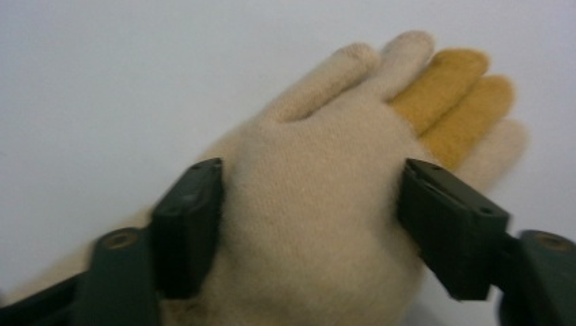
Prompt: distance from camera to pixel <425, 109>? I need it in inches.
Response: ~4.7 inches

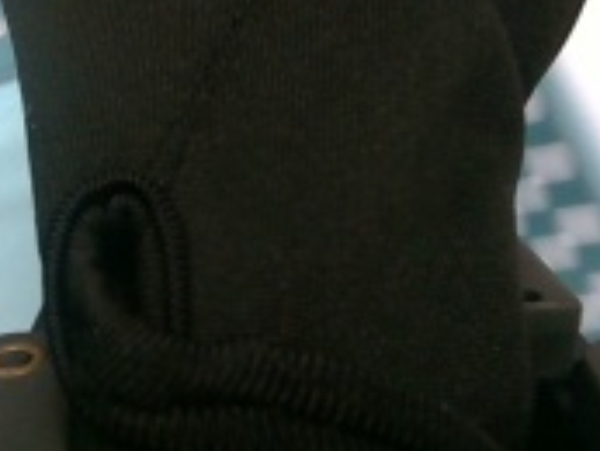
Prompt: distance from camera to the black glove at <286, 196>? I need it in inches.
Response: ~2.7 inches

